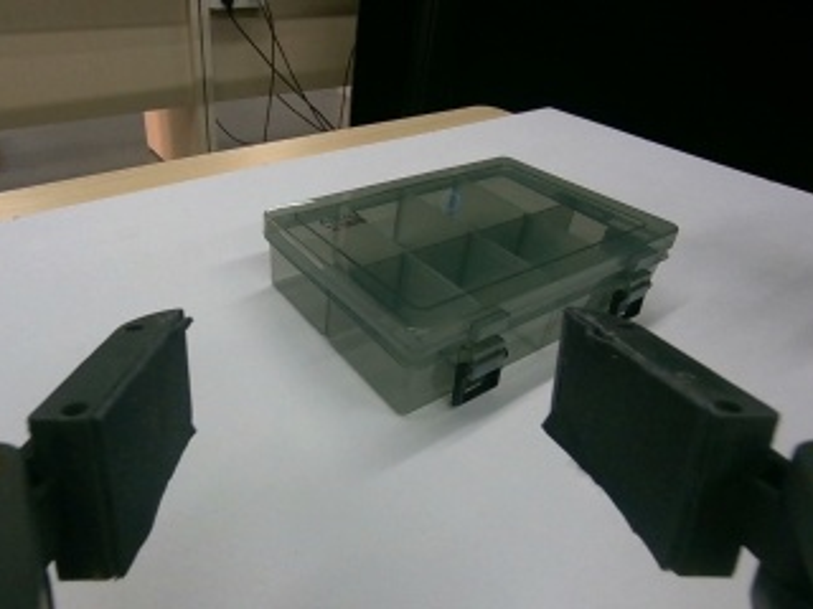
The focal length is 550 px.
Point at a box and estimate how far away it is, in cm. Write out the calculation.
Pixel: (466, 260)
Edges: (307, 319), (676, 235)
Span in pixels = sqrt((676 - 307)^2 + (319 - 235)^2) = 378 px
Physical span ≈ 20.8 cm
Distance from the camera = focal length * physical span / span in pixels = 550 * 20.8 / 378 = 30.3 cm
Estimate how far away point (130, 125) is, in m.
2.531
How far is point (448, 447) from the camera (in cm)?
24.1
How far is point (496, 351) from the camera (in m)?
0.244
